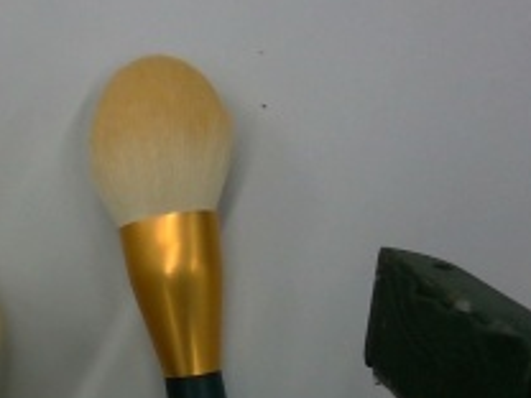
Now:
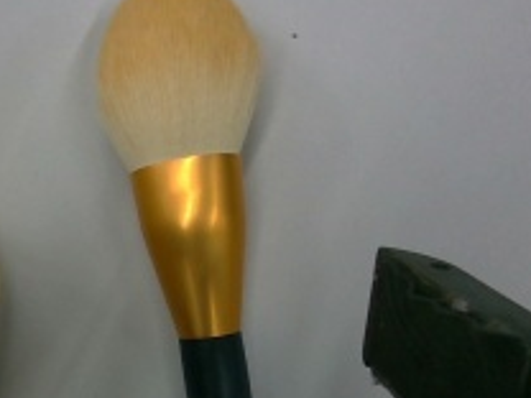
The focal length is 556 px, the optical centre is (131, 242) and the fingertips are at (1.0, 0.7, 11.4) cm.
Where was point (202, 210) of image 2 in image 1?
[184, 260]
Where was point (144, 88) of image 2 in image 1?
[129, 154]
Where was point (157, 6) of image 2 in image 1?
[139, 84]
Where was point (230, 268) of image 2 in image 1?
[209, 313]
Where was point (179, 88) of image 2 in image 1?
[160, 154]
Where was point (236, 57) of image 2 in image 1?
[209, 126]
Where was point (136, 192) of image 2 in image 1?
[124, 245]
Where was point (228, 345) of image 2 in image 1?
[208, 381]
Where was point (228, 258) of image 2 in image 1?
[207, 304]
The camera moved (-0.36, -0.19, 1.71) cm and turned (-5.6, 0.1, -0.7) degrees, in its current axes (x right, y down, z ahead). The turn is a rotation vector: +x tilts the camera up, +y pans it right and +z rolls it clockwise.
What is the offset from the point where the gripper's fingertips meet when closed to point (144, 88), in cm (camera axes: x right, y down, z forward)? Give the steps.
In image 1: (129, 154)
Lens distortion: small
With the camera's turn undone = (129, 154) rotated by (5.6, -0.1, 0.7) degrees = (129, 97)
Shift in x = 129 − 144 = -15 px
Pixels from centre = 129 − 131 = -2 px
Depth = (focal length × move right − pixels from centre × move ahead) ÷ shift = (556 × (-0.36) − (-2) × 1.71) ÷ (-15) = (-200.16 − (-3.42)) ÷ (-15) = -196.74 ÷ (-15) = 13.1 cm
Right of the camera = (x − centre x) × depth ÷ focal length = (144 − 131) × 13.1 ÷ 556 = 0.3 cm
Down from the camera = (y − centre y) × depth ÷ focal length = (88 − 242) × 13.1 ÷ 556 = -3.6 cm
Offset = (right, down, depth) − fingertips = (0.3, -3.6, 13.1) − (1.0, 0.7, 11.4) = (-0.7, -4.3, 1.7) cm
Is that point where the fingertips would close? no
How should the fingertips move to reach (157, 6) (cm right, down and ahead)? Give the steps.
In image 1: (139, 84)
Lens distortion: small
With the camera's turn undone = (139, 84) rotated by (5.6, -0.1, 0.7) degrees = (141, 24)
Shift in y = 24 − 6 = 18 px
Pixels from centre = 24 − 242 = -218 px
Depth = (focal length × move down − pixels from centre × move ahead) ÷ shift = (556 × (-0.19) − (-218) × 1.71) ÷ 18 = (-105.64 − (-372.78)) ÷ 18 = 267.14 ÷ 18 = 14.8 cm
Right of the camera = (x − centre x) × depth ÷ focal length = (157 − 131) × 14.8 ÷ 556 = 0.7 cm
Down from the camera = (y − centre y) × depth ÷ focal length = (6 − 242) × 14.8 ÷ 556 = -6.3 cm
Offset = (right, down, depth) − fingertips = (0.7, -6.3, 14.8) − (1.0, 0.7, 11.4) = (-0.3, -7.0, 3.4) cm
Is that point where the fingertips would close? no
